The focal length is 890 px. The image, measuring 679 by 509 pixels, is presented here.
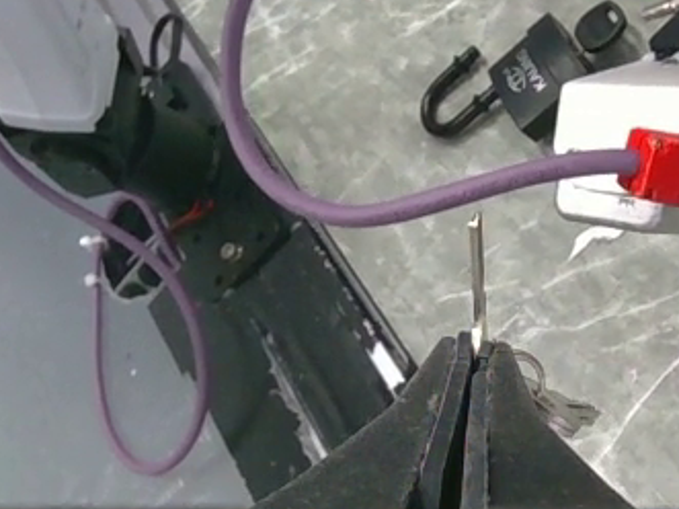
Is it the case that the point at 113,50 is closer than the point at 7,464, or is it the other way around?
the point at 113,50

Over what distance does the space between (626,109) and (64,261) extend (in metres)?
0.53

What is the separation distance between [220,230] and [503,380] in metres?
0.50

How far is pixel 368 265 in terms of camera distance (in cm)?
53.1

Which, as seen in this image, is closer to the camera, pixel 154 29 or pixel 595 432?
pixel 595 432

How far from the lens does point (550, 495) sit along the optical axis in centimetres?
8.0

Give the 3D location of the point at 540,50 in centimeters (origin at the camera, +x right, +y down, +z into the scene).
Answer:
(10.7, -10.8, 46.1)

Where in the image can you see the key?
(476, 280)

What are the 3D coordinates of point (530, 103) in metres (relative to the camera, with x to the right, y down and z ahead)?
(0.101, -0.080, 0.460)

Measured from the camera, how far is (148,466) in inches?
23.25

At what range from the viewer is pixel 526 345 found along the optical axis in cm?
45.0

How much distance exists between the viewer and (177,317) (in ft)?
2.01

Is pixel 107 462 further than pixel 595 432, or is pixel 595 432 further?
pixel 107 462

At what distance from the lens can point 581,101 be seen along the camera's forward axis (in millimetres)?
274

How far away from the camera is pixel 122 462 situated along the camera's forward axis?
610 millimetres

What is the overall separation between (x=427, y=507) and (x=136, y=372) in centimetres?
56.5

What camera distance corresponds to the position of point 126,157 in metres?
0.56

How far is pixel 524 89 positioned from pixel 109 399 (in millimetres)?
353
